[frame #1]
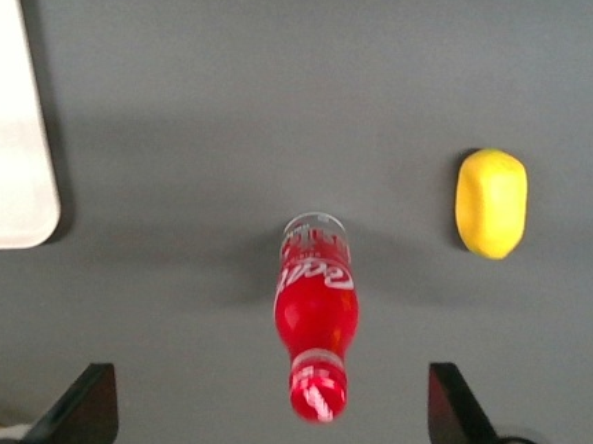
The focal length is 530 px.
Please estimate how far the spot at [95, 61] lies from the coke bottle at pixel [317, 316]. Around 0.242 m
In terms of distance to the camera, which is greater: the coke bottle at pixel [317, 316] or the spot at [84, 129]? The spot at [84, 129]
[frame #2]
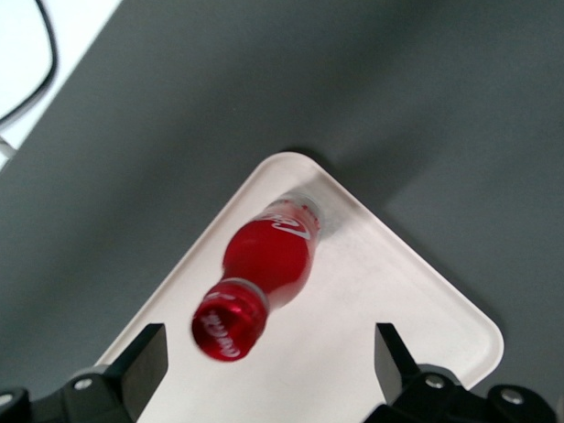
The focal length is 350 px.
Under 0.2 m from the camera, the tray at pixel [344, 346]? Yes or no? No
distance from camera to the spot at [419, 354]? Around 0.313 m
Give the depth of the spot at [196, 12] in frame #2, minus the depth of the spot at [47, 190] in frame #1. -0.119 m
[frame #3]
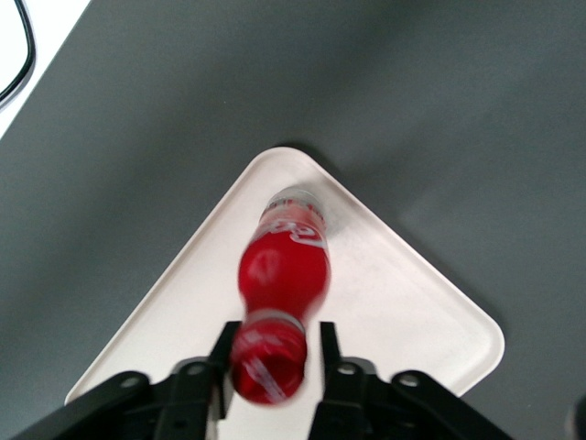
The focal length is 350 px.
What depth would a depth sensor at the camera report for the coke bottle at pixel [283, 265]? Around 0.165 m
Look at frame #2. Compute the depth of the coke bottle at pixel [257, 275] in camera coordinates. Around 0.175 m
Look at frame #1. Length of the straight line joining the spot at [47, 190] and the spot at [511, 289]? Around 0.378 m
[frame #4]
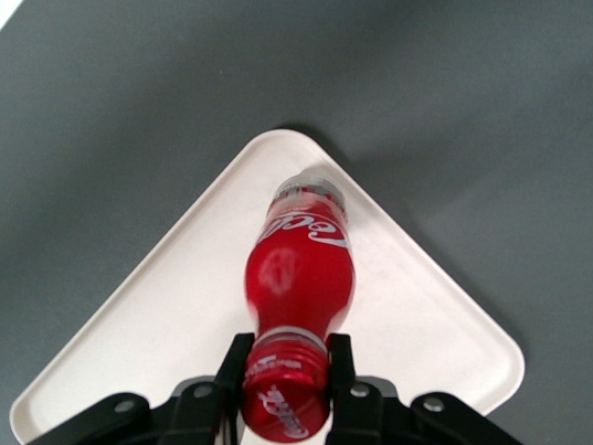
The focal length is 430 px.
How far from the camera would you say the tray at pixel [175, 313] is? Around 0.343 m
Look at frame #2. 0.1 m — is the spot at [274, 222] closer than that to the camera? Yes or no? No
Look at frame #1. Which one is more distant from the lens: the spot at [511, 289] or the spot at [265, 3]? The spot at [511, 289]
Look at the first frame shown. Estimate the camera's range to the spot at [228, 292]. Around 0.441 m
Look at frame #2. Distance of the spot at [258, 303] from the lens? Around 0.154 m
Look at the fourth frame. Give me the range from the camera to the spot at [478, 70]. Around 0.268 m
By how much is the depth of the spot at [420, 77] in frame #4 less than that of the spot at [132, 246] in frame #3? 0.046 m
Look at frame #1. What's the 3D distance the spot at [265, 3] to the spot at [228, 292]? Around 0.227 m
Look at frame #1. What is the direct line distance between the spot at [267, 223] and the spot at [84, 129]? Around 0.155 m
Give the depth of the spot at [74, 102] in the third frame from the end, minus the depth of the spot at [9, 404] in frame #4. -0.068 m
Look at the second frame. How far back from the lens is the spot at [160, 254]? Around 0.337 m
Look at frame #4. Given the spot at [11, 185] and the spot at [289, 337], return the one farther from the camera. The spot at [11, 185]
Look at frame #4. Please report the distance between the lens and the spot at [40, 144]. Around 0.325 m
